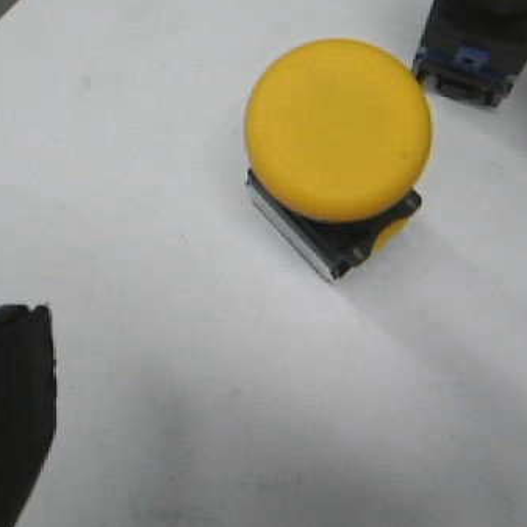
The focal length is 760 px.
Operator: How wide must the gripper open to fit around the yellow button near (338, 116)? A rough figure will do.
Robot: 4 cm
